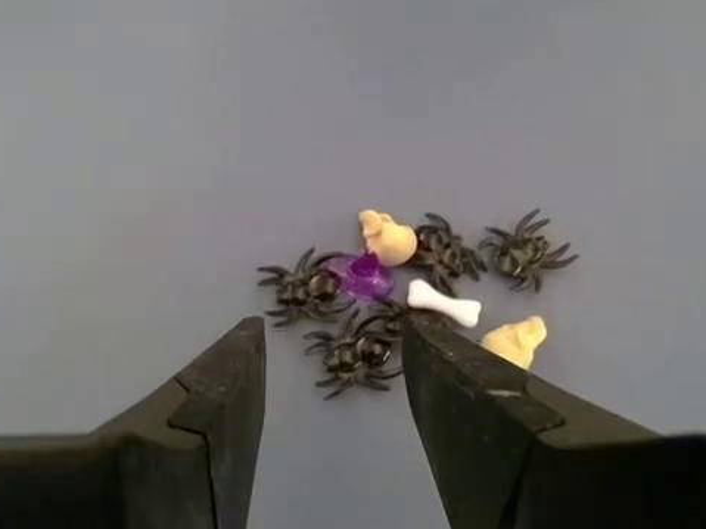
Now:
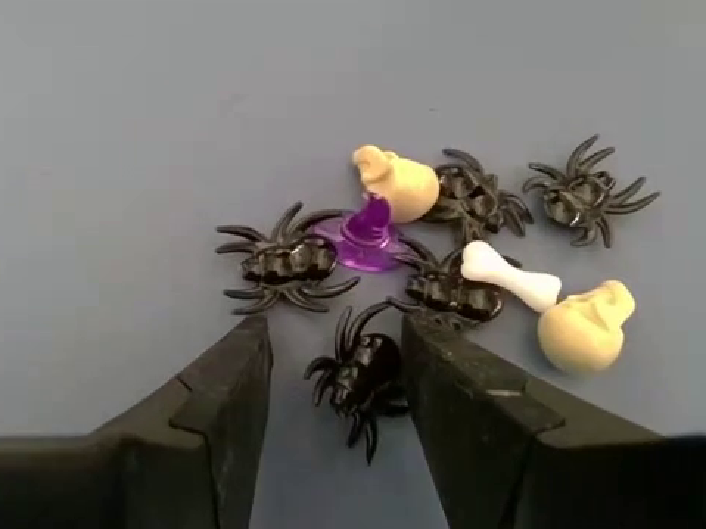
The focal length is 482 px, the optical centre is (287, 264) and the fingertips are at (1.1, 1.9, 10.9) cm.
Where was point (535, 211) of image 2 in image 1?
[489, 263]
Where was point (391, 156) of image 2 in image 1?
[385, 218]
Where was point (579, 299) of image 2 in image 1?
[509, 328]
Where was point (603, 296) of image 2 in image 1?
[525, 327]
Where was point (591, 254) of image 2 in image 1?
[525, 297]
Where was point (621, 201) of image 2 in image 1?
[552, 259]
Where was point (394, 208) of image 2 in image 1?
[381, 257]
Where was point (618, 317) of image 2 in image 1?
[532, 343]
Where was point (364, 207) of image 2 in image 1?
[363, 254]
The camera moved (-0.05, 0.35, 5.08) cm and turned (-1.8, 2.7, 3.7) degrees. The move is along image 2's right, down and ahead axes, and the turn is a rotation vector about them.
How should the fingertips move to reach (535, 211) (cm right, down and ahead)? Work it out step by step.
Same point in image 1: (489, 263)
Lens distortion: small
With the camera's turn undone = (489, 263) rotated by (1.8, -2.7, -3.7) degrees = (462, 236)
Disparity in x = 462 - 535 = -73 px
Pixels from centre = 462 - 287 = 175 px
Depth = (focal length · move right - pixels from centre · move ahead) / disparity = (482 · (-0.05) - 175 · 5.08) / (-73) = (-24.1 - 889) / (-73) = -913.1 / (-73) = 12.5 cm
Right of the camera = (x - centre x) · depth / focal length = (535 - 287) · 12.5 / 482 = 6.4 cm
Down from the camera = (y - centre y) · depth / focal length = (211 - 264) · 12.5 / 482 = -1.4 cm
From the fingertips = (right, down, depth) - fingertips = (6.4, -1.4, 12.5) - (1.1, 1.9, 10.9) = (5.3, -3.3, 1.6) cm
Would closing now pinch that exact spot? no
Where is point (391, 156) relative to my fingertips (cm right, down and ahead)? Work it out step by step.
Same point in image 1: (385, 218)
Lens distortion: small
With the camera's turn undone = (385, 218) rotated by (1.8, -2.7, -3.7) degrees = (358, 198)
Disparity in y = 198 - 156 = 42 px
Pixels from centre = 198 - 264 = -66 px
Depth = (focal length · move down - pixels from centre · move ahead) / disparity = (482 · 0.35 - (-66) · 5.08) / 42 = (168.7 - (-335.28)) / 42 = 503.98 / 42 = 12.0 cm
Right of the camera = (x - centre x) · depth / focal length = (391 - 287) · 12.0 / 482 = 2.6 cm
Down from the camera = (y - centre y) · depth / focal length = (156 - 264) · 12.0 / 482 = -2.7 cm
From the fingertips = (right, down, depth) - fingertips = (2.6, -2.7, 12.0) - (1.1, 1.9, 10.9) = (1.5, -4.6, 1.1) cm
Would closing now pinch that exact spot? no
